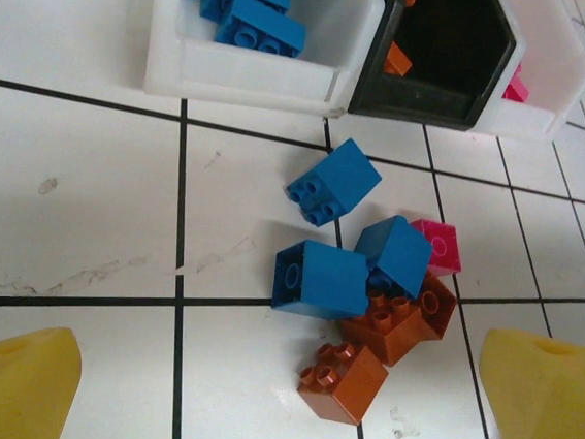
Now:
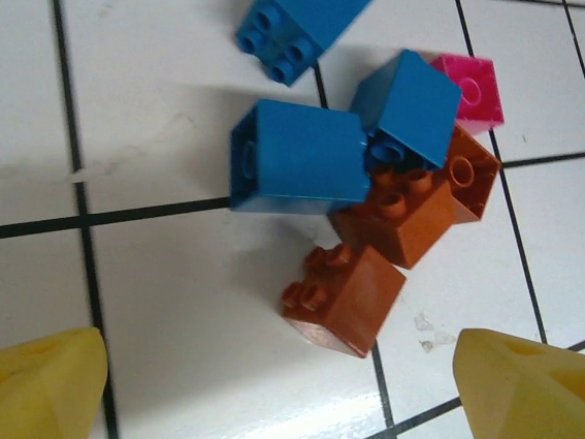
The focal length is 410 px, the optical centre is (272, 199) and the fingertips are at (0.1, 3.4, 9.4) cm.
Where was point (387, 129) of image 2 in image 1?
[381, 267]
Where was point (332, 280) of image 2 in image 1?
[338, 367]
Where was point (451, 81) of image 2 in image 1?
[426, 238]
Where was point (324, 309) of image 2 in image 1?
[332, 386]
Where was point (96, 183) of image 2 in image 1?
[189, 277]
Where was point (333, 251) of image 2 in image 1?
[340, 347]
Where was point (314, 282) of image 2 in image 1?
[326, 366]
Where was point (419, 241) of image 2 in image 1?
[398, 348]
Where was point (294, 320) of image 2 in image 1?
[307, 394]
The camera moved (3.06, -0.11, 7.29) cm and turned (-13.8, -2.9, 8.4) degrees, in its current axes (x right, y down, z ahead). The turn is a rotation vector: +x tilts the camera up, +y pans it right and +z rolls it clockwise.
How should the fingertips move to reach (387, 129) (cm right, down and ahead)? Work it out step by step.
Match in image 1: (381, 267)
Lens distortion: small
Corrected for the turn = (381, 267) rotated by (13.8, 2.9, -8.4) degrees = (404, 150)
Shift in y = 150 - 129 = 21 px
Pixels from centre = 150 - 199 = -49 px
Depth = (focal length * move down - pixels from centre * move ahead) / shift = (410 * (-0.11) - (-49) * 7.29) / 21 = (-45.1 - (-357.21)) / 21 = 312.11 / 21 = 14.9 cm
Right of the camera = (x - centre x) * depth / focal length = (387 - 272) * 14.9 / 410 = 4.2 cm
Down from the camera = (y - centre y) * depth / focal length = (129 - 199) * 14.9 / 410 = -2.5 cm
From the fingertips = (right, down, depth) - fingertips = (4.2, -2.5, 14.9) - (0.1, 3.4, 9.4) = (4.1, -5.9, 5.5) cm
Is that point where the fingertips would close? no
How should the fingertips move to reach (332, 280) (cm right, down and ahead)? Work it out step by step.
Match in image 1: (338, 367)
Lens distortion: small
Corrected for the turn = (338, 367) rotated by (13.8, 2.9, -8.4) degrees = (370, 250)
Shift in x = 370 - 332 = 38 px
Pixels from centre = 370 - 272 = 98 px
Depth = (focal length * move right - pixels from centre * move ahead) / shift = (410 * 3.06 - 98 * 7.29) / 38 = (1254.6 - 714.42) / 38 = 540.18 / 38 = 14.2 cm
Right of the camera = (x - centre x) * depth / focal length = (332 - 272) * 14.2 / 410 = 2.1 cm
Down from the camera = (y - centre y) * depth / focal length = (280 - 199) * 14.2 / 410 = 2.8 cm
From the fingertips = (right, down, depth) - fingertips = (2.1, 2.8, 14.2) - (0.1, 3.4, 9.4) = (2.0, -0.6, 4.8) cm
Is that point where the fingertips would close? no
